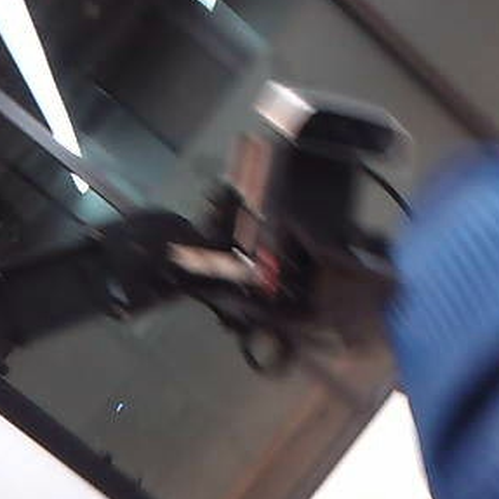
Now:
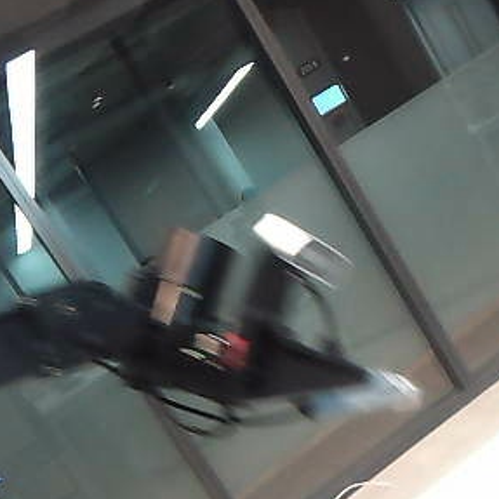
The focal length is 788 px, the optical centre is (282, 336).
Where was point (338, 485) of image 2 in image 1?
hidden
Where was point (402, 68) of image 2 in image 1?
out of view
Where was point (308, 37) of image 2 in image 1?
out of view
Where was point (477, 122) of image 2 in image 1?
out of view
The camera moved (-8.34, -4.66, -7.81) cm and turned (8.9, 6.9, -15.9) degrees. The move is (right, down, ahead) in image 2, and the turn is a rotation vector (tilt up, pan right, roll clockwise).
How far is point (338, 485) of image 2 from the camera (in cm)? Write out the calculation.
In image 1: hidden, so can't triangulate
Depth ≈ 299.6 cm
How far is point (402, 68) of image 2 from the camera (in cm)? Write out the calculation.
In image 1: out of view, so can't triangulate
Depth ≈ 323.5 cm
